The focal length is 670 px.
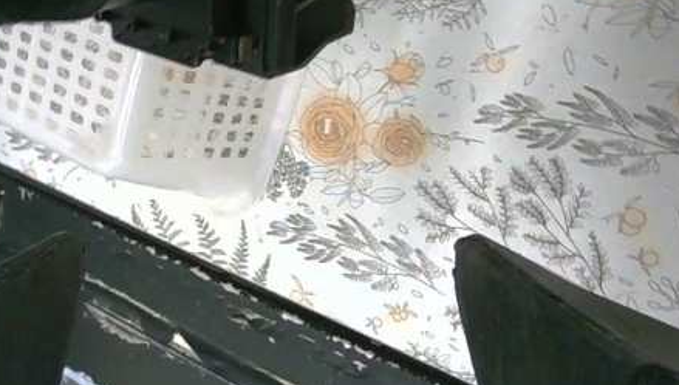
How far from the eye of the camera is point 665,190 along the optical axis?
326 mm

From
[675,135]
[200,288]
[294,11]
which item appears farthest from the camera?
[200,288]

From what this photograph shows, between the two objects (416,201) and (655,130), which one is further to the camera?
(416,201)

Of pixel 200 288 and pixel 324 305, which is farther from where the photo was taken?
pixel 200 288

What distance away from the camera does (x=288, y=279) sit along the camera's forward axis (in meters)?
0.41

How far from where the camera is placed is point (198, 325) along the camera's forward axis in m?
0.45

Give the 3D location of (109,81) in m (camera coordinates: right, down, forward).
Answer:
(-0.110, -0.053, 0.306)

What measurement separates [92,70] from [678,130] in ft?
0.90

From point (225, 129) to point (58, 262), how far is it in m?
0.24

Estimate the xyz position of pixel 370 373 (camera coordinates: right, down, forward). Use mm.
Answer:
(16, 106, 400)

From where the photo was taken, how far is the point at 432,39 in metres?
0.36

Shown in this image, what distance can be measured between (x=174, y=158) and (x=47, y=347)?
0.753 ft

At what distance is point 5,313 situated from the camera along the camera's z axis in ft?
0.34

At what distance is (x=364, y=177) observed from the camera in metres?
0.38

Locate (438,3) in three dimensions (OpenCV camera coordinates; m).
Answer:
(0.051, -0.099, 0.353)

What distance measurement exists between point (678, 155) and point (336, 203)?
174mm

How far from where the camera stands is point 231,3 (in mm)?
226

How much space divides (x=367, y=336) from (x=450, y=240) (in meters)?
0.08

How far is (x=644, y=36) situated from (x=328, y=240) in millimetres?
194

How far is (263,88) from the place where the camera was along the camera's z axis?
1.241 feet

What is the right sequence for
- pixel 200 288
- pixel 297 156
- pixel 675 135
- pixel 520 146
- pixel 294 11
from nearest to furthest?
pixel 294 11 → pixel 675 135 → pixel 520 146 → pixel 297 156 → pixel 200 288

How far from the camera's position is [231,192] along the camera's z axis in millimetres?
410

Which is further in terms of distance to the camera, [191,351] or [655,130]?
[191,351]
